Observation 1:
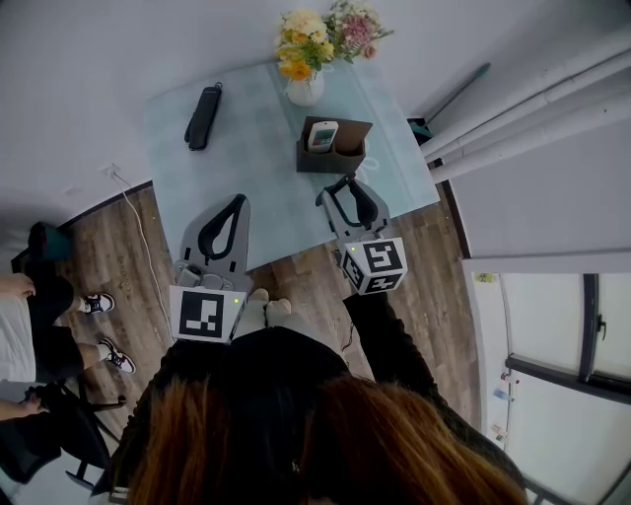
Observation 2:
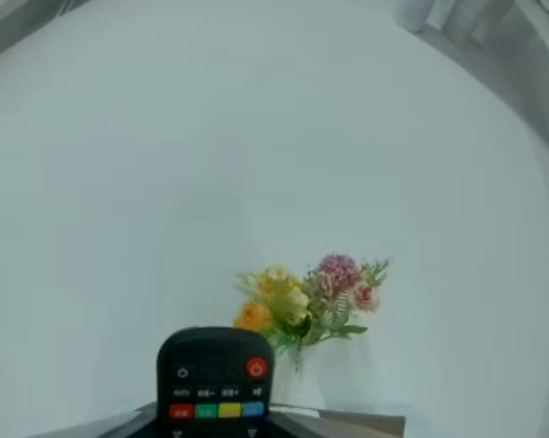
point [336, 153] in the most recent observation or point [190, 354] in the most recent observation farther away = point [336, 153] in the most recent observation
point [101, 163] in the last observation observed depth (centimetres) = 70
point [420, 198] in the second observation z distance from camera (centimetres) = 67
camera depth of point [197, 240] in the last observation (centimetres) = 63
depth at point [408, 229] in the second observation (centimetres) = 64
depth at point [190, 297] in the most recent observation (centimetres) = 59
